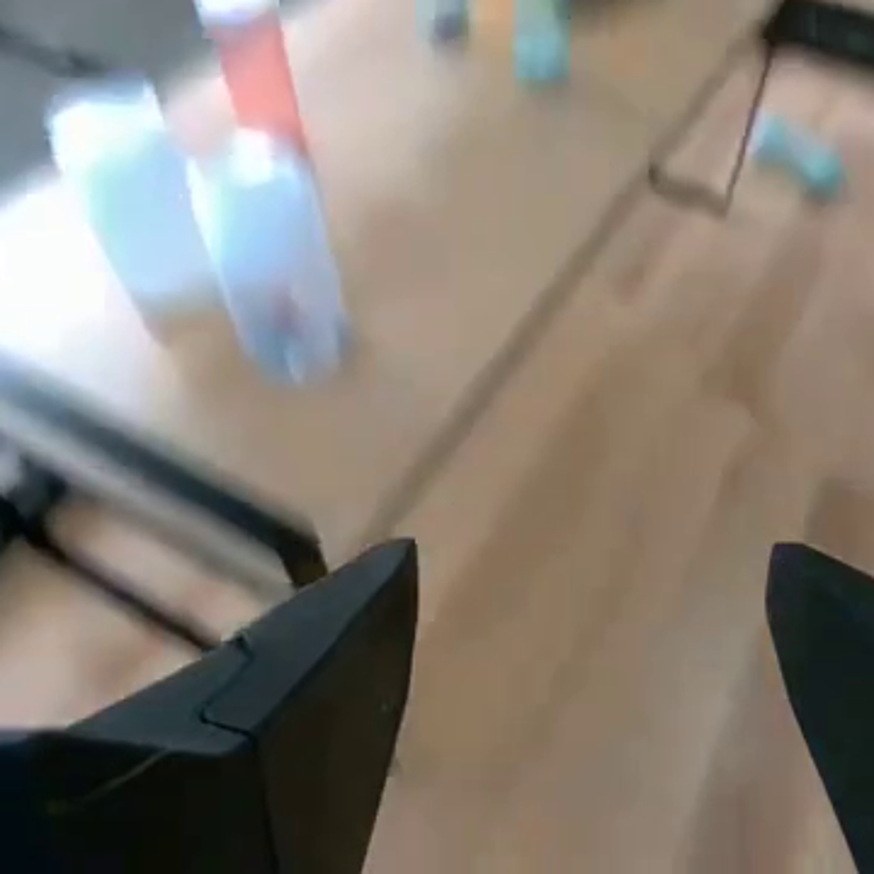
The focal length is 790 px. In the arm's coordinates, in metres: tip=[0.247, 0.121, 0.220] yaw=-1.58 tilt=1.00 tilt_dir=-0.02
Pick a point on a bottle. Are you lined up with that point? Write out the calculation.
Bottle: pixel (120, 159)
Going straight down, the gripper lands at: (551, 868)
Offset right in the image ≈ -0.123 m
Offset up in the image ≈ 0.138 m
Image right, in the arm's axes = (cos(yaw), sin(yaw)) = (cos(-1.58), sin(-1.58)) = (-0.009, -1.000)
Image up, in the arm's axes = (-sin(yaw), cos(yaw)) = (1.000, -0.009)
Move = offset right · image right + offset up · image up = -0.123 · (-0.009, -1.000) + 0.138 · (1.000, -0.009) = (0.139, 0.122) m
Target = tip + move = (0.247, 0.121) + (0.139, 0.122) = (0.386, 0.243) m
Length of the move = √(0.139² + 0.122²) = 0.185 m
Lined up (within 0.02 m)? 0.185 ≥ 0.02, so no
